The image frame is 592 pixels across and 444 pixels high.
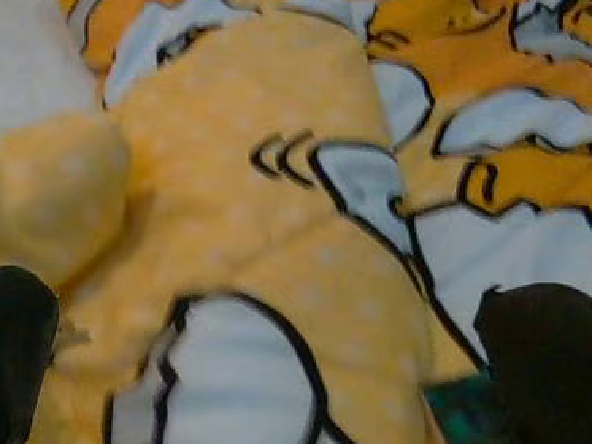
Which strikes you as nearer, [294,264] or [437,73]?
[294,264]

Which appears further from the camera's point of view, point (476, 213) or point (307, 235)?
point (476, 213)

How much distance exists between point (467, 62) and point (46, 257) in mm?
350

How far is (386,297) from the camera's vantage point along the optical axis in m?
0.291

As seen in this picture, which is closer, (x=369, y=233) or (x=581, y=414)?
(x=581, y=414)

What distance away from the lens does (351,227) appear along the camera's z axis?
308 millimetres

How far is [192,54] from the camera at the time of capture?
428 millimetres

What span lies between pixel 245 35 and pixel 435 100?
0.138 meters

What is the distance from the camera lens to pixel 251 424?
24.1 centimetres

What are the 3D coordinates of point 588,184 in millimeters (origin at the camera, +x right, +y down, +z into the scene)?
(164, -21, 388)

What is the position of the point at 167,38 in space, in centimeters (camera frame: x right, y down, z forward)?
(-9.4, -13.3, 46.6)

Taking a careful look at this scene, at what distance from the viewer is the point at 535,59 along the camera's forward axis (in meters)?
0.510

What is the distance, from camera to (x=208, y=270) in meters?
0.292

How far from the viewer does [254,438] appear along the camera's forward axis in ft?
0.778

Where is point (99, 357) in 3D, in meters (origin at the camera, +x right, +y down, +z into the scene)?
(-0.090, 0.062, 0.283)

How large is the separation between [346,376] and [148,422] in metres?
0.083

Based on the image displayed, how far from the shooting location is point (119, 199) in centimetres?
32.6

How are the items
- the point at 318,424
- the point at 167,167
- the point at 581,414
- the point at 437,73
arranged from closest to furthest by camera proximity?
1. the point at 581,414
2. the point at 318,424
3. the point at 167,167
4. the point at 437,73

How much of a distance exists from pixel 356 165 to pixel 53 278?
16.2 cm

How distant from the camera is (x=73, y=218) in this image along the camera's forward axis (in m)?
0.304

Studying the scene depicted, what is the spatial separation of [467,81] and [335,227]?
0.230 metres

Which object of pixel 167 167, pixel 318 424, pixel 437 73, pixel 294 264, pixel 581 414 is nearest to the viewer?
pixel 581 414

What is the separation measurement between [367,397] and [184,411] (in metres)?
0.073
